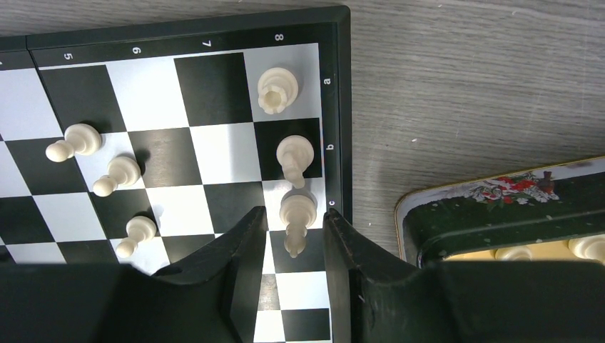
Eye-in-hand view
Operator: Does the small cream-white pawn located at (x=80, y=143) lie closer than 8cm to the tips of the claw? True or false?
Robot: False
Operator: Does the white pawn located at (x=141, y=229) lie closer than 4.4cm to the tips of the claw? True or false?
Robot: False
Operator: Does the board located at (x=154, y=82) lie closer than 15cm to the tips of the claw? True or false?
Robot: True
